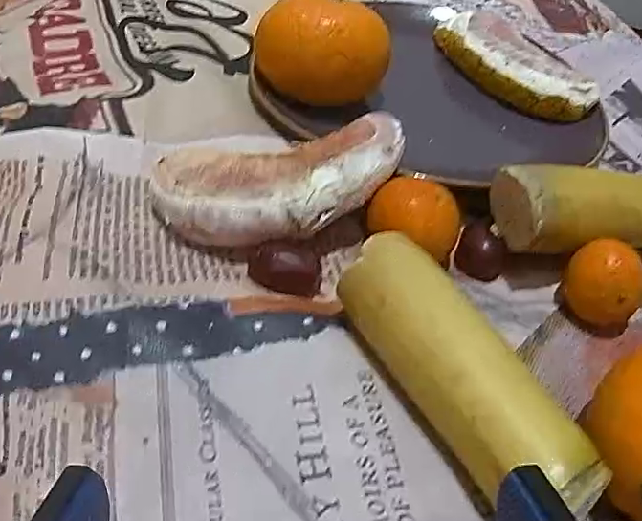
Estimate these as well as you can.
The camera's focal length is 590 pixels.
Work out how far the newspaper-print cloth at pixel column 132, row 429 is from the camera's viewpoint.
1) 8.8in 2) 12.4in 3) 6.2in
3
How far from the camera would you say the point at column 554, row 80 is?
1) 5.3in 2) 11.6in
2
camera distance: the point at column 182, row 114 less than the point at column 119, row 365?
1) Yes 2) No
2
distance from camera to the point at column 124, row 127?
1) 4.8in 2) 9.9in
2
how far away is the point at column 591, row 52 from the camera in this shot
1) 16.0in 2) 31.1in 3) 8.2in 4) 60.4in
1
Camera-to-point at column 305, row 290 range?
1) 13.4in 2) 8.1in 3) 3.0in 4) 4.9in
2
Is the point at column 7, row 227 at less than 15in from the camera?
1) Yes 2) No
1
